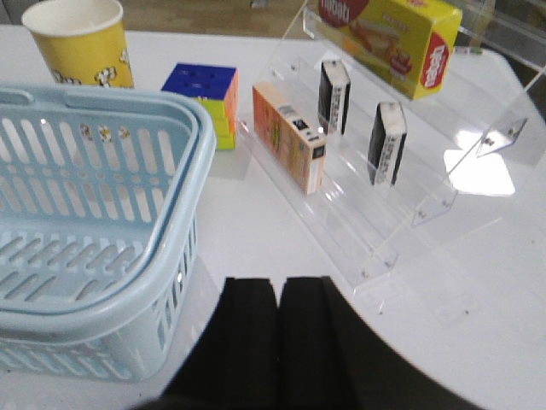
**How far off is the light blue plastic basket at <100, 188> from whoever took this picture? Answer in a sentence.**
It's roughly 0.448 m from the lens.

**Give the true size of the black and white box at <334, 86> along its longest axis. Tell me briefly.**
Maybe 0.083 m.

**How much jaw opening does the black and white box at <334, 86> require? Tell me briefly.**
roughly 0.035 m

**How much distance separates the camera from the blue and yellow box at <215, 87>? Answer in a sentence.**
That's 0.561 m.

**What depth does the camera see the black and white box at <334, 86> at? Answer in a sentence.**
The black and white box at <334, 86> sits about 0.465 m away.

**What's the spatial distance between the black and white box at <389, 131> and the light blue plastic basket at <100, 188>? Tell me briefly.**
About 0.302 m.

